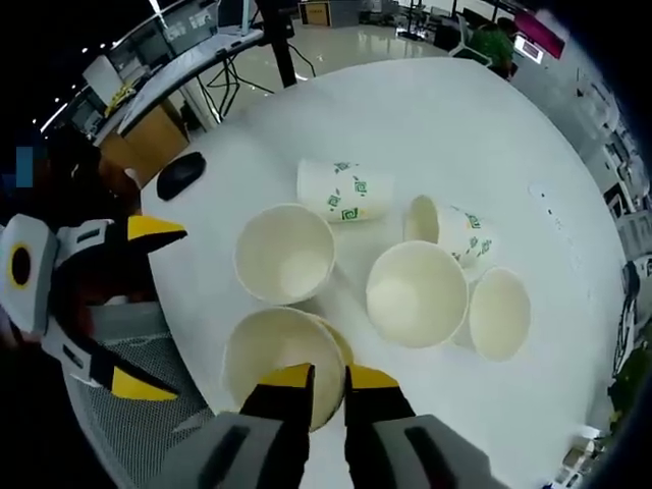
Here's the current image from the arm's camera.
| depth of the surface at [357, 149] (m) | 0.263 |
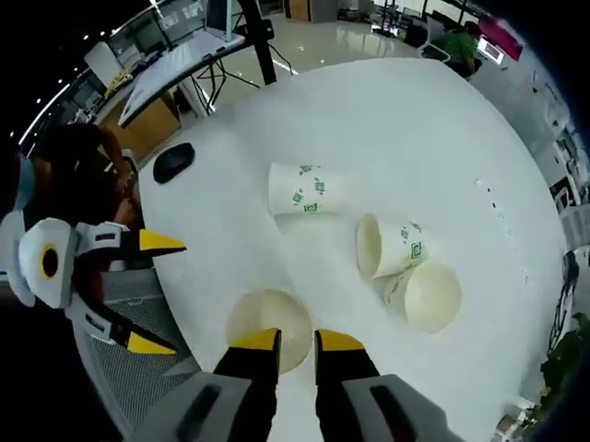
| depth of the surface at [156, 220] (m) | 0.285 |
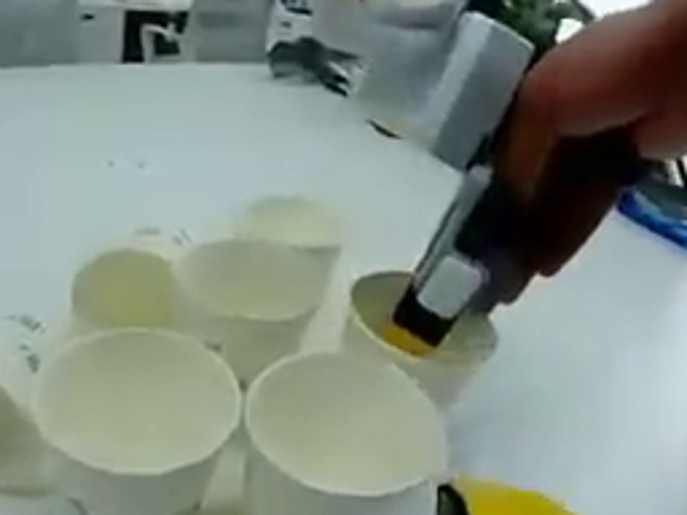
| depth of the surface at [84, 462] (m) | 0.154 |
